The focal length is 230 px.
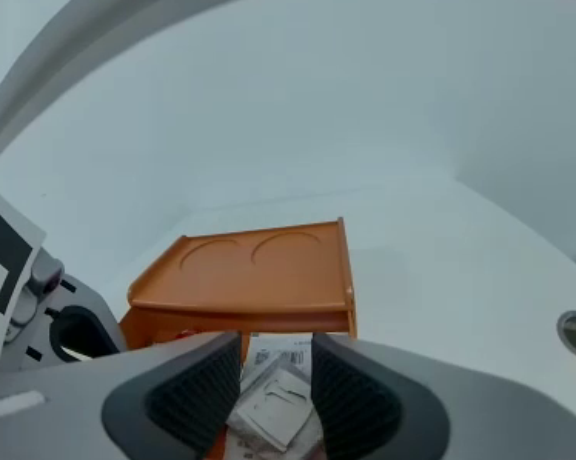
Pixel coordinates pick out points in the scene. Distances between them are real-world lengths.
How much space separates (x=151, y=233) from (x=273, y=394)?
811mm

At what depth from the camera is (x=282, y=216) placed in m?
0.556

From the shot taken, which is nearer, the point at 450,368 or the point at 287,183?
the point at 450,368

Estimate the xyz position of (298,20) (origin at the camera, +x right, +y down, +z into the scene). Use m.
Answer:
(0.027, -0.507, 0.443)

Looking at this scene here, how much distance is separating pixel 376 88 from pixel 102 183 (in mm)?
976

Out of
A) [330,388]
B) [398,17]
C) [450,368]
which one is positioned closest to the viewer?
[450,368]

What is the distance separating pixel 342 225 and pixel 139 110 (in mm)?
715

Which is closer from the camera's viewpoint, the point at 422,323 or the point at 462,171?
the point at 422,323

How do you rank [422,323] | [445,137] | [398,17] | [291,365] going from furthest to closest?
[445,137] > [398,17] > [422,323] > [291,365]

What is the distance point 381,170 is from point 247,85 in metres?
0.416

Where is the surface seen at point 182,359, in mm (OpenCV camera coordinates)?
(-35, 44, 69)

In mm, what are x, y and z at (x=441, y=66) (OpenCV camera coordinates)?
(381, -397, 437)

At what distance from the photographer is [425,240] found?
34.7 centimetres

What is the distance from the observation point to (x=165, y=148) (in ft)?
2.095

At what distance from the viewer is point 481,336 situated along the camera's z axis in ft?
0.608

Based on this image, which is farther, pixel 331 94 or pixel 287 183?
pixel 287 183

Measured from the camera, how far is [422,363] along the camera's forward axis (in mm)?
71

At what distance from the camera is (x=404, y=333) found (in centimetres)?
21.9

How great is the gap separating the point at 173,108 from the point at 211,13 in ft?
0.942

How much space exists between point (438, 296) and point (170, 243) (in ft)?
1.829

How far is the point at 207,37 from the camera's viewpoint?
0.483 metres

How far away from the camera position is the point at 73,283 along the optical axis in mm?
158

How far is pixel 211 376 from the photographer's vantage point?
76mm
